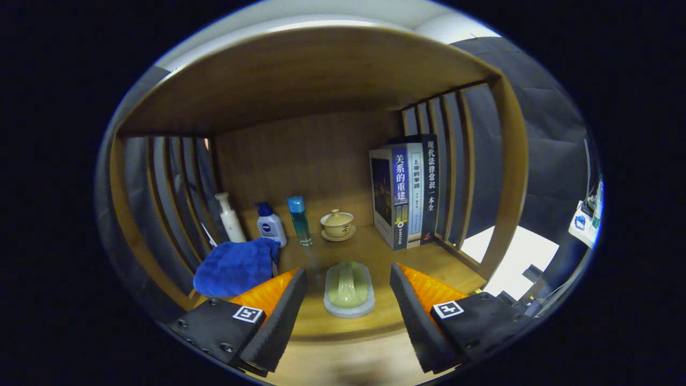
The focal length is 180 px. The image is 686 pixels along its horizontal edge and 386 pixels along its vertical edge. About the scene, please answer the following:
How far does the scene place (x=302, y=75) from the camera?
0.582 ft

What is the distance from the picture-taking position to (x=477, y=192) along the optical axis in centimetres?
26.6

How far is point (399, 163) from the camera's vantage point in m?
0.32

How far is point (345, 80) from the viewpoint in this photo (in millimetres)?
216

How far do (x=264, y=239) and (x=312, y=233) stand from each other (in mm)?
185

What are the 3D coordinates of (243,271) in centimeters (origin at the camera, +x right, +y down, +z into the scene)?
(-18.3, 14.3, 24.5)

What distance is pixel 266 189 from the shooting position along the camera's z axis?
45.0 cm

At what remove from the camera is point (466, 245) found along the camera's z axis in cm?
28.4

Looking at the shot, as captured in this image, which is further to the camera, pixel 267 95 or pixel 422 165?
pixel 422 165

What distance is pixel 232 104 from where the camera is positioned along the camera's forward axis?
0.21 metres

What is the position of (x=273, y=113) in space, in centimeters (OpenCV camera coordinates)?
(-16.8, -22.6, 32.7)

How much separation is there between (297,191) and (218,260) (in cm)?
29.0

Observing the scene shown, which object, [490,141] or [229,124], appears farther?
[229,124]

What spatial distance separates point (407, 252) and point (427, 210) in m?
0.12

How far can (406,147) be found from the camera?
0.996ft

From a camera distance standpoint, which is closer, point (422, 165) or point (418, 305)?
point (418, 305)

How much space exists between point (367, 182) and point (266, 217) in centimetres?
29.3

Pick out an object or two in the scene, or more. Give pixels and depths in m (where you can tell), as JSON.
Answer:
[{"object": "saucer", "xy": [338, 239], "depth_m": 0.431}, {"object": "slatted side wall", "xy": [161, 187]}]
